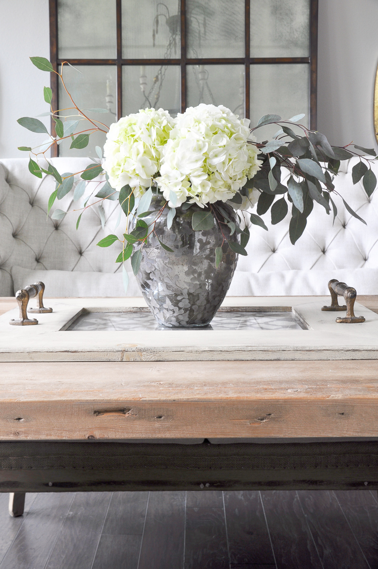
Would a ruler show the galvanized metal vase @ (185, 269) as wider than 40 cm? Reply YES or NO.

NO

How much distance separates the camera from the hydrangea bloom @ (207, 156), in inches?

53

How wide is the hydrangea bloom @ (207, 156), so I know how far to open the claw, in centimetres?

20

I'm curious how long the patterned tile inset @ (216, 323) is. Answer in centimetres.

54

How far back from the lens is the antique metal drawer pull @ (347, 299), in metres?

1.51

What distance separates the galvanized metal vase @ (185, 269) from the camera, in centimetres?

146

